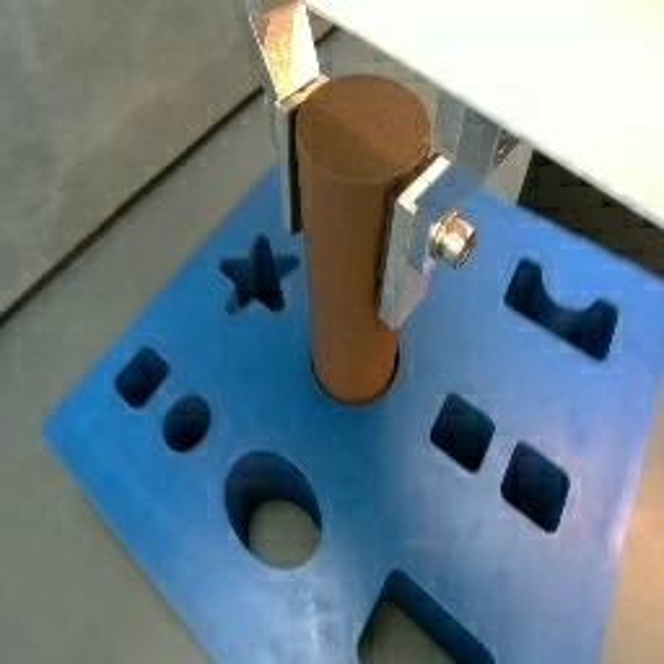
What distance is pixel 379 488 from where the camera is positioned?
167 mm

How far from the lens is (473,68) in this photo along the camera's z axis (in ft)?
0.246

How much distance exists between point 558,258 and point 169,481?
21.2 cm

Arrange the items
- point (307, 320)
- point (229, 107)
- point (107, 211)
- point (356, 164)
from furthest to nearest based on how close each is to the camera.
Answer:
1. point (229, 107)
2. point (107, 211)
3. point (307, 320)
4. point (356, 164)

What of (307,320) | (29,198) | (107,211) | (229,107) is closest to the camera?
(307,320)

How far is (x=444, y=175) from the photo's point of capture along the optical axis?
0.108 m

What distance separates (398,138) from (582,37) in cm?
6.0

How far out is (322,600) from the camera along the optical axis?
0.491 feet

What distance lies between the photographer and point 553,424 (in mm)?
175

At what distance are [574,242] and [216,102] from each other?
0.298 meters

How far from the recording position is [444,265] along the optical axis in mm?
219

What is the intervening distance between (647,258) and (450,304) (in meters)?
0.149

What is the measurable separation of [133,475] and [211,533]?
1.65 inches

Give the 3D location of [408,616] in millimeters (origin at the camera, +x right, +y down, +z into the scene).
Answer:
(37, 92, 176)

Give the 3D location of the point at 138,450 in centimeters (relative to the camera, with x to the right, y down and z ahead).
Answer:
(-8.3, 3.9, 18.1)

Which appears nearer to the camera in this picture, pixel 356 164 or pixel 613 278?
pixel 356 164

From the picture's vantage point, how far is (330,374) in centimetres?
17.6

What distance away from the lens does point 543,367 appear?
0.618ft

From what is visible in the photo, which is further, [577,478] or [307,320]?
[307,320]

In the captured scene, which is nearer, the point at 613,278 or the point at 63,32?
the point at 613,278

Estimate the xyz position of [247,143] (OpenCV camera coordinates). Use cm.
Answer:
(-6.7, -12.6, 35.7)

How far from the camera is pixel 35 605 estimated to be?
0.200 m

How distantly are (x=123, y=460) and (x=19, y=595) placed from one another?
3.50 inches
